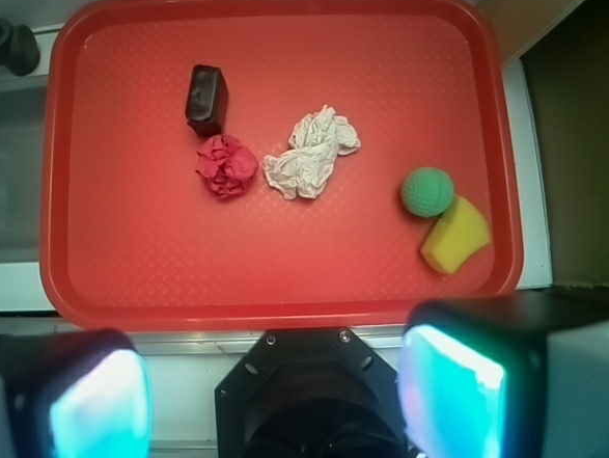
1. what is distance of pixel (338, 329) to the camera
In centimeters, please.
27.3 cm.
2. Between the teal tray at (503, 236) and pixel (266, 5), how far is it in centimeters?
No teal tray in this image.
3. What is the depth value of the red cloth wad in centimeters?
27.9 cm.
